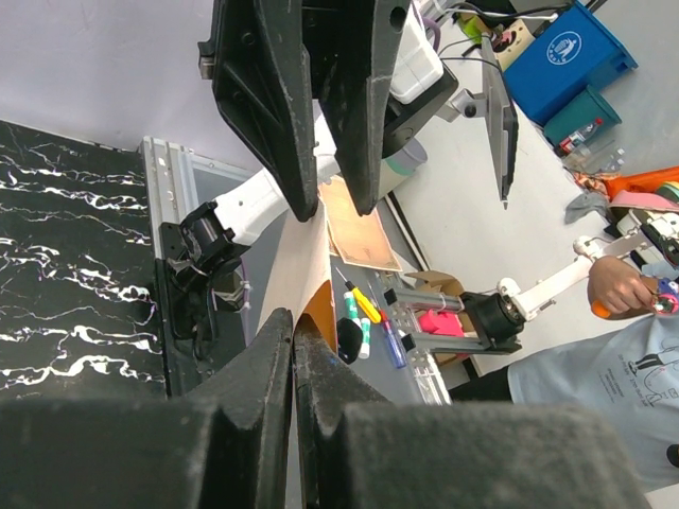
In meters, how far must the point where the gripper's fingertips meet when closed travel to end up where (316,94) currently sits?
0.131

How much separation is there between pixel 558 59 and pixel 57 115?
7.499ft

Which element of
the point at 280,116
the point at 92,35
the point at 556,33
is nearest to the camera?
the point at 280,116

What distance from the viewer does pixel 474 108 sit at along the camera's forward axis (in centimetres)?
93.5

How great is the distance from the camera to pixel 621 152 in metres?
2.189

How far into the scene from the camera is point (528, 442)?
33 mm

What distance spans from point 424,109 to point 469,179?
2.213 meters

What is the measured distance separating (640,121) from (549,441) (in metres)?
2.562

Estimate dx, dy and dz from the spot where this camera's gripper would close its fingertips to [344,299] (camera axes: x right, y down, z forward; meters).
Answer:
(0.023, 0.068, 0.742)

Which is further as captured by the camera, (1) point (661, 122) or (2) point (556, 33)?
(2) point (556, 33)

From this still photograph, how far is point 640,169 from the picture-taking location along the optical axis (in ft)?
6.986

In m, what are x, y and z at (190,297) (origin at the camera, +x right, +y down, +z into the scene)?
(-0.217, 0.062, 0.648)

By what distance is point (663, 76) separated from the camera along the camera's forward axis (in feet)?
6.889

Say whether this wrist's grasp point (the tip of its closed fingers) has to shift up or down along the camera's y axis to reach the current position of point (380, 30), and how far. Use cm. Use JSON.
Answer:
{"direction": "up", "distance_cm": 11.0}

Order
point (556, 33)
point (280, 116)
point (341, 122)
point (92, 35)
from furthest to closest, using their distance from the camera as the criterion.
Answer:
point (556, 33) > point (92, 35) > point (341, 122) > point (280, 116)

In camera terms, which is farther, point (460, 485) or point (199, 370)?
point (199, 370)

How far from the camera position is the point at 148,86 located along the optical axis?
2.298 feet

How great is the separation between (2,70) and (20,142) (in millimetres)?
100

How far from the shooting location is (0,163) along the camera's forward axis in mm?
583

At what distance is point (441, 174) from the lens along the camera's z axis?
108.98 inches

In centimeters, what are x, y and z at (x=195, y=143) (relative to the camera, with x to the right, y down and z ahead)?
(-26.8, -20.6, 83.3)

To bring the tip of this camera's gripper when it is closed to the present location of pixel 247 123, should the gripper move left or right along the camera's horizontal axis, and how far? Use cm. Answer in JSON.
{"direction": "left", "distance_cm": 2.6}

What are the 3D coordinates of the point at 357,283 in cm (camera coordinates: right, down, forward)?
(3.4, 6.0, 94.9)

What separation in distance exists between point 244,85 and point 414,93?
32.5cm

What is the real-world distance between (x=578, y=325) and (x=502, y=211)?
2.613 feet

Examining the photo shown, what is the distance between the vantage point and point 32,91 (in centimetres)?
63.8
